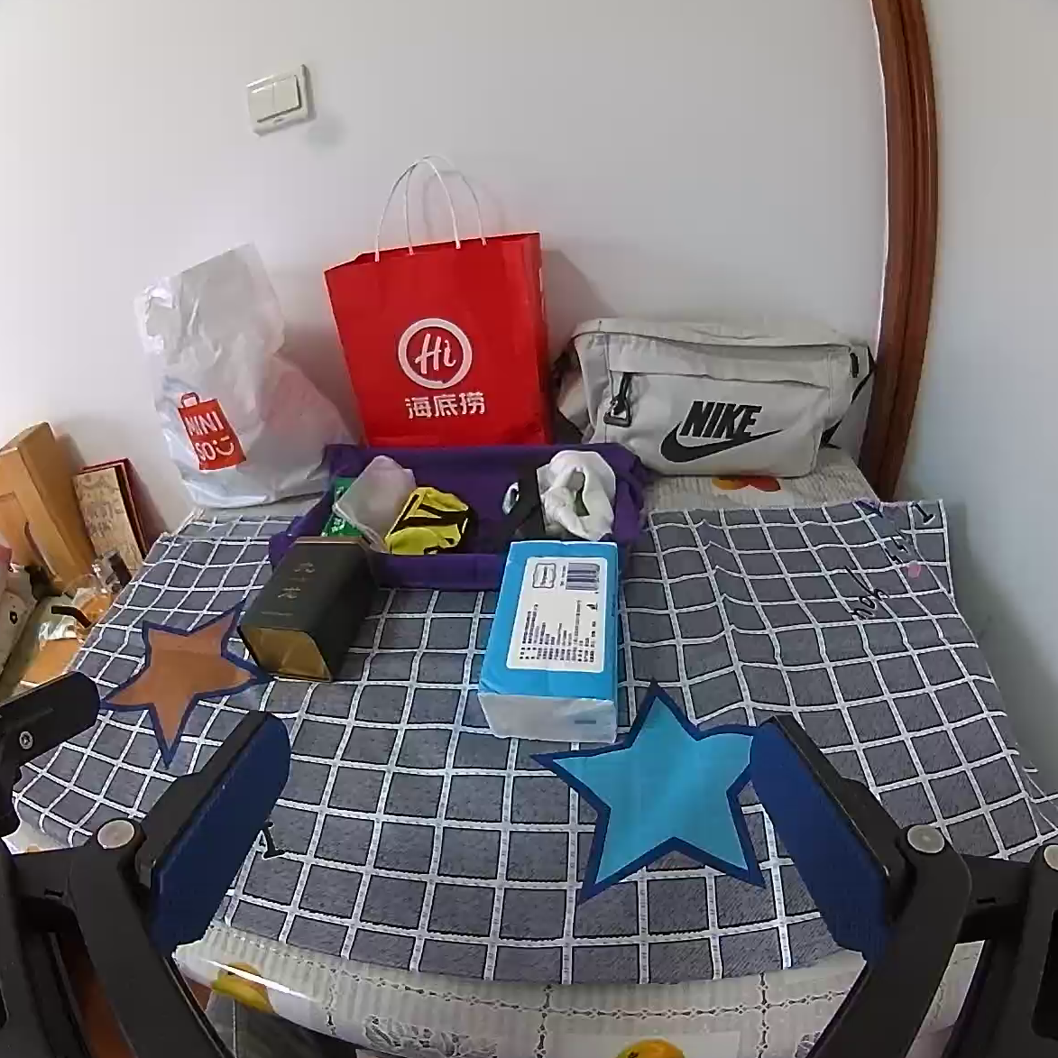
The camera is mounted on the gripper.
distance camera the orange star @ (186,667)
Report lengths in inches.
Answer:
17.8 inches
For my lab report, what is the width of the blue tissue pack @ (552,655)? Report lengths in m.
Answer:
0.088 metres
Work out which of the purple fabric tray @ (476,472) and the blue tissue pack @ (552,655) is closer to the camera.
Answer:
the blue tissue pack
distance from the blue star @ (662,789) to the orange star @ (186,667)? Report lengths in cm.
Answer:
42.8 centimetres
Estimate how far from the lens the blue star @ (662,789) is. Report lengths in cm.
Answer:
33.2 centimetres
